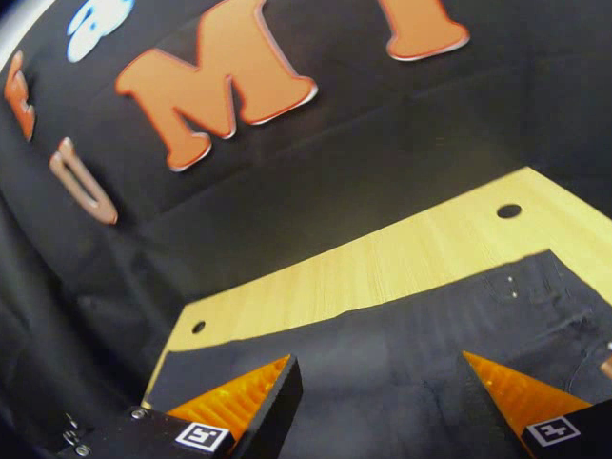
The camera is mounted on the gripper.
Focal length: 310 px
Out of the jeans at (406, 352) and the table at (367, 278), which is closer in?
the jeans
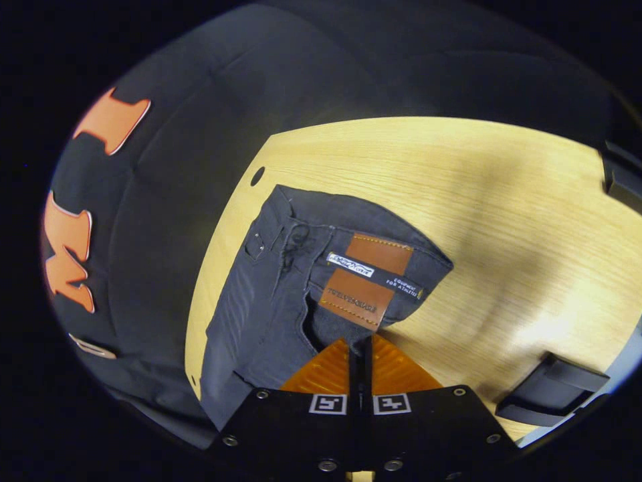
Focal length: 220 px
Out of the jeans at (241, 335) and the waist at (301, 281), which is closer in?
the waist
